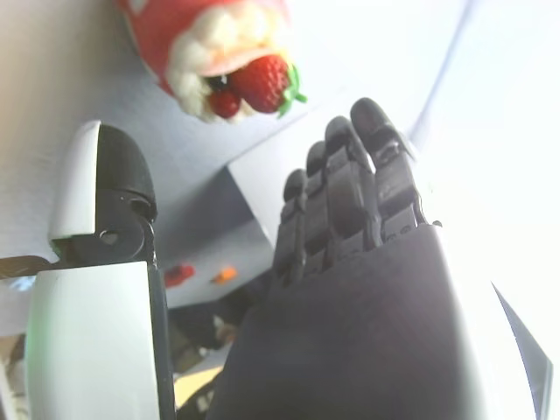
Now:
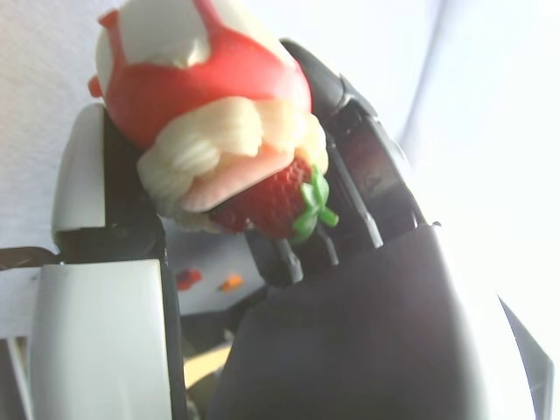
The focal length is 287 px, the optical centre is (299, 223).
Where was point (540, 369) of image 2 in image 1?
[540, 370]
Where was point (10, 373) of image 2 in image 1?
out of view
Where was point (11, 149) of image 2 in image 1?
out of view
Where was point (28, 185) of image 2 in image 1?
out of view
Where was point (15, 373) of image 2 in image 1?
out of view
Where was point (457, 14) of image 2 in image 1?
out of view
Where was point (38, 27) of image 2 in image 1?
out of view
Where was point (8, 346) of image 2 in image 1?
out of view
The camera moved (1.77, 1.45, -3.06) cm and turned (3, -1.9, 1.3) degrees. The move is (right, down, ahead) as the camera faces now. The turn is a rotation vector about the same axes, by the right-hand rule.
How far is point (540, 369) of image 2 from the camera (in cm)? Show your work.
In image 1: (540, 370)
Lens distortion: small
Corrected for the turn = (540, 370) rotated by (-3, 1.9, -1.3) degrees = (568, 388)
Parallax in x = 568 - 540 = 28 px
Pixels from centre = 568 - 299 = 269 px
Depth = (focal length · move right - pixels from centre · move ahead) / parallax = (287 · 1.77 - 269 · (-3.06)) / 28 = (507.99 - (-823.14)) / 28 = 1331.13 / 28 = 47.5 cm
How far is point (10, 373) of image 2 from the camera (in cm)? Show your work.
In image 1: out of view, so can't triangulate
Depth by eye ≈ 50.5 cm
